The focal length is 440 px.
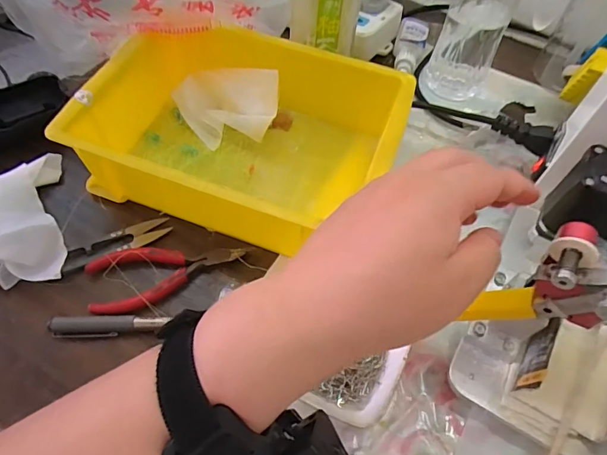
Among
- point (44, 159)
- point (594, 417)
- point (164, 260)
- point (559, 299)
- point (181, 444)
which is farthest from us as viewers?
point (44, 159)

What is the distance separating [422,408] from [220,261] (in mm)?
182

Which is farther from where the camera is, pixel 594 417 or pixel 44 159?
pixel 44 159

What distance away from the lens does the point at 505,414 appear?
0.912ft

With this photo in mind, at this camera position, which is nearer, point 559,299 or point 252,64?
point 559,299

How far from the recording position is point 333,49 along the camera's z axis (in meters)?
0.400

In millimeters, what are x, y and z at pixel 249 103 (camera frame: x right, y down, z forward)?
(-51, -116, 407)

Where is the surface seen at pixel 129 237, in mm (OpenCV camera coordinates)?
(-144, 8, 362)

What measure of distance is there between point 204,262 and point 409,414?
18.5cm

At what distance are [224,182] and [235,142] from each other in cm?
4.5

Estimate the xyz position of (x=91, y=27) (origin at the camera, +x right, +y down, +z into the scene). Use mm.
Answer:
(-182, -172, 374)

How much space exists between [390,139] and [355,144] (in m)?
0.076

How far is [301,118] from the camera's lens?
0.434 metres

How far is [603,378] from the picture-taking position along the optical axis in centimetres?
27.1

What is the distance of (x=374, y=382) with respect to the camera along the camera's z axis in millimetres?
296

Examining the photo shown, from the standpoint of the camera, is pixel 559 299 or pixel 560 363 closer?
pixel 559 299

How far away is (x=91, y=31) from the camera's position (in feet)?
1.240

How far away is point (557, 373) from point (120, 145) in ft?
1.244

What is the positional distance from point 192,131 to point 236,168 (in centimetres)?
6.2

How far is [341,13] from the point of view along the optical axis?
0.373 meters

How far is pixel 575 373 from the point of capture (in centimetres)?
27.5

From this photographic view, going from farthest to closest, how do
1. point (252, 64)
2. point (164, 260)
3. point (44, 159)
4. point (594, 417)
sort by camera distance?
point (252, 64) > point (44, 159) > point (164, 260) > point (594, 417)

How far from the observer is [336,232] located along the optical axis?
202mm
